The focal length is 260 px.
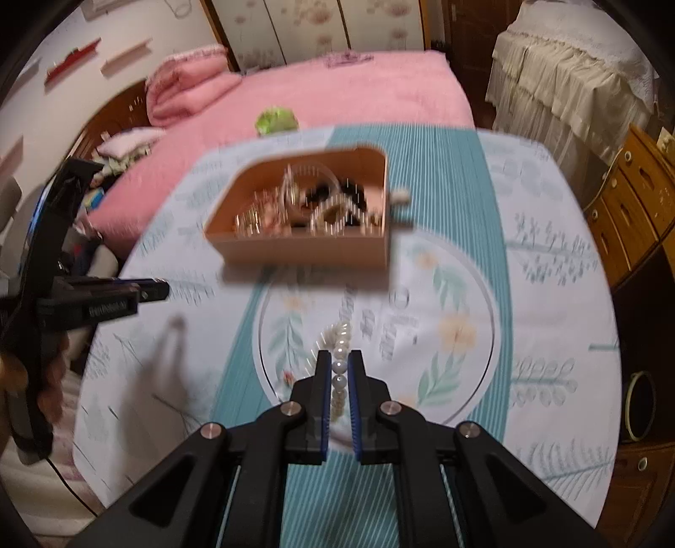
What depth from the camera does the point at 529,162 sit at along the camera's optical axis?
26.0 centimetres

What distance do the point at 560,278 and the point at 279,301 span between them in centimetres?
27.2

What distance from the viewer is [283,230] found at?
263 millimetres

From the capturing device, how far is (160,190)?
0.707 meters

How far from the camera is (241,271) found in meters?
0.255

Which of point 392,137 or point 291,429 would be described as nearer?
point 291,429

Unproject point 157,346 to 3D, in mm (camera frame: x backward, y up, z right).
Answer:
(-232, -62, -201)

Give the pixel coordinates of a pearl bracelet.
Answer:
[340,366]

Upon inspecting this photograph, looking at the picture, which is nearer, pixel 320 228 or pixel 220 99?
pixel 320 228

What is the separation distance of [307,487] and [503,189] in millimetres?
354

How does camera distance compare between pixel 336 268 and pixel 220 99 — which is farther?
pixel 220 99

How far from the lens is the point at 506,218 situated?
223 mm

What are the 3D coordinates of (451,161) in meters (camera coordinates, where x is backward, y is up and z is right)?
(-0.280, 0.167, 0.146)

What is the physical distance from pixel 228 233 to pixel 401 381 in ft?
0.765

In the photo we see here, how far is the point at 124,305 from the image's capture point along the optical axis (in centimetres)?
11.4

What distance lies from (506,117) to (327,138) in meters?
1.552

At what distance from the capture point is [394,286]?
21.3cm

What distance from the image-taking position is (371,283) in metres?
0.219
